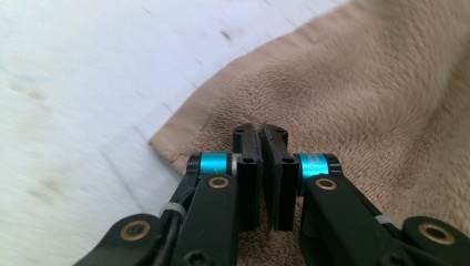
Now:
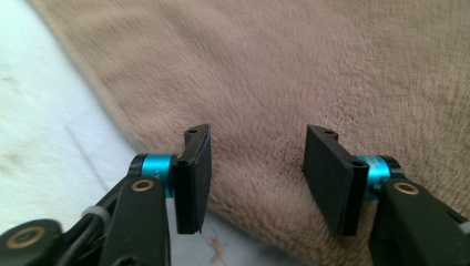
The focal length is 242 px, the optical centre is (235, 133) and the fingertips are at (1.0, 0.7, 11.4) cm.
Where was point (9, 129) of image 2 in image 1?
[42, 152]
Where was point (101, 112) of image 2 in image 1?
[136, 134]
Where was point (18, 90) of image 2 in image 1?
[46, 107]
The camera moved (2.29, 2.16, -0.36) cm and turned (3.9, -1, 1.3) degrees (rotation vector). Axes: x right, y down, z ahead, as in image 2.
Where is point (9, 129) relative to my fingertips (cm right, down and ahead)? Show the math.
Match in image 1: (42, 152)
Lens distortion: small
Without the rotation = (42, 152) rotated by (-3.9, 1, -1.3) degrees = (48, 173)
Disparity in y = 173 - 129 = 44 px
Pixels from centre = 173 - 133 = 40 px
Depth = (focal length × move down - pixels from centre × move ahead) / disparity = (242 × 2.16 - 40 × (-0.36)) / 44 = (522.72 - (-14.4)) / 44 = 537.12 / 44 = 12.2 cm
Right of the camera = (x - centre x) × depth / focal length = (9 - 235) × 12.2 / 242 = -11.4 cm
Down from the camera = (y - centre y) × depth / focal length = (129 - 133) × 12.2 / 242 = -0.2 cm
Offset = (right, down, depth) - fingertips = (-11.4, -0.2, 12.2) - (1.0, 0.7, 11.4) = (-12.4, -0.9, 0.8) cm
Between the fingers? no
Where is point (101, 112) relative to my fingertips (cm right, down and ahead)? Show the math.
Match in image 1: (136, 134)
Lens distortion: small
Without the rotation = (136, 134) rotated by (-3.9, 1, -1.3) degrees = (141, 153)
Disparity in y = 153 - 112 = 41 px
Pixels from centre = 153 - 133 = 20 px
Depth = (focal length × move down - pixels from centre × move ahead) / disparity = (242 × 2.16 - 20 × (-0.36)) / 41 = (522.72 - (-7.2)) / 41 = 529.92 / 41 = 12.9 cm
Right of the camera = (x - centre x) × depth / focal length = (101 - 235) × 12.9 / 242 = -7.1 cm
Down from the camera = (y - centre y) × depth / focal length = (112 - 133) × 12.9 / 242 = -1.1 cm
Offset = (right, down, depth) - fingertips = (-7.1, -1.1, 12.9) - (1.0, 0.7, 11.4) = (-8.1, -1.8, 1.5) cm
Between the fingers? no
